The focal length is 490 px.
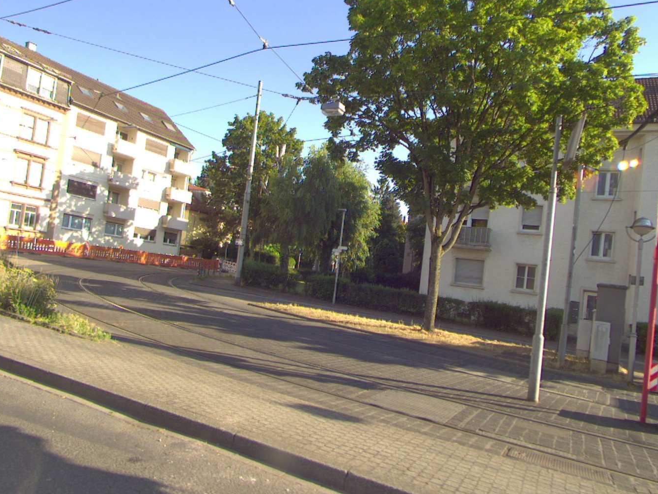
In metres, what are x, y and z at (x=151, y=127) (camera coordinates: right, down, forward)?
(-17.47, -11.30, 48.15)

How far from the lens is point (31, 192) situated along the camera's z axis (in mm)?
37677

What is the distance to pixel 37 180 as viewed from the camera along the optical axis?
125ft

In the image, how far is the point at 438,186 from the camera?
1613 cm

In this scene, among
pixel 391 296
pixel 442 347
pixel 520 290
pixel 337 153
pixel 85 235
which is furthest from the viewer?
pixel 85 235

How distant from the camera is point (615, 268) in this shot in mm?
23412

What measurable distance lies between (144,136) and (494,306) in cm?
3759

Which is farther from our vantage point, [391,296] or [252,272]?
[252,272]

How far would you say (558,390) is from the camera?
9405mm

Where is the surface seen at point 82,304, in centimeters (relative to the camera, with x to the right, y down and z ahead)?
(-620, 140, 1216)

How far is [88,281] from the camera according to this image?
19.5 metres

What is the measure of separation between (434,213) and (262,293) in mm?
12415

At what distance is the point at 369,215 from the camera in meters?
38.4

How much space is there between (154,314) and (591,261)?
2080cm

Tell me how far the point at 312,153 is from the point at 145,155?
2502cm

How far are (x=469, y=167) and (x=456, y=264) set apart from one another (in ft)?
35.2

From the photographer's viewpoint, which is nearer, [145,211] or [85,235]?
[85,235]

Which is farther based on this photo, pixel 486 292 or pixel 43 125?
pixel 43 125

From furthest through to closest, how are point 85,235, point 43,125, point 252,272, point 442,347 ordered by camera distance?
1. point 85,235
2. point 43,125
3. point 252,272
4. point 442,347

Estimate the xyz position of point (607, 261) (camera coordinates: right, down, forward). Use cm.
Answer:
(1337, 70, 2354)

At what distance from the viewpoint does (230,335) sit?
34.5ft

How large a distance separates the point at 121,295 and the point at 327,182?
51.6 ft

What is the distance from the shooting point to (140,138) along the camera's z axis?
46.0 meters
